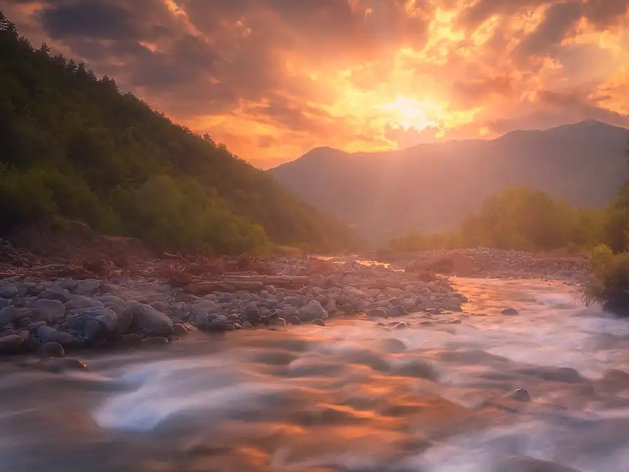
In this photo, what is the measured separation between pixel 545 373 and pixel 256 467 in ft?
12.2

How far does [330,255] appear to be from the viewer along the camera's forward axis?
38.6m

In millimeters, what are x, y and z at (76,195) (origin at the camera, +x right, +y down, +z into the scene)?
(-7312, -1244, 18296)

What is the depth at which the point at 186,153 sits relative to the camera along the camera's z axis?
44.2 metres

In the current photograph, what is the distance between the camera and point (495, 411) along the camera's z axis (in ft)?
14.8

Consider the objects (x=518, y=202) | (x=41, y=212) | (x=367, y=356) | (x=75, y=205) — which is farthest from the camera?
(x=518, y=202)

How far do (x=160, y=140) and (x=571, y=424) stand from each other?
4265cm

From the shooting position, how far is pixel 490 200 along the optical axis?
115ft

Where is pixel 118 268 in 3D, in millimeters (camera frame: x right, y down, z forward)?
(-4584, 851, 13694)

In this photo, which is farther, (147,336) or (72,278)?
(72,278)

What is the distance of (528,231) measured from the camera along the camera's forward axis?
3112cm

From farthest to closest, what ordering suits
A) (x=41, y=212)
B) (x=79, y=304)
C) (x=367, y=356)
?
(x=41, y=212) > (x=79, y=304) > (x=367, y=356)

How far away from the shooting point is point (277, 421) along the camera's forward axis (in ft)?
15.5

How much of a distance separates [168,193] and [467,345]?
1624 centimetres

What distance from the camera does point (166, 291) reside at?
10514 millimetres

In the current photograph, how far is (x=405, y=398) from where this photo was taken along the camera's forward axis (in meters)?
5.09

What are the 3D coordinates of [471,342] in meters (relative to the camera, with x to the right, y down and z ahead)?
(2.46, 1.65, 7.19)

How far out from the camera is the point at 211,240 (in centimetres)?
2170

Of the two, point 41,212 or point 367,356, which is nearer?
point 367,356

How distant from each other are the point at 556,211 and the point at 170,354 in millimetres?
30158

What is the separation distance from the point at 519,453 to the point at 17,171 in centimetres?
1680

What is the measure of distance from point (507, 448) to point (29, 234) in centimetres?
1370

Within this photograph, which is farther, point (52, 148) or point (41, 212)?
point (52, 148)
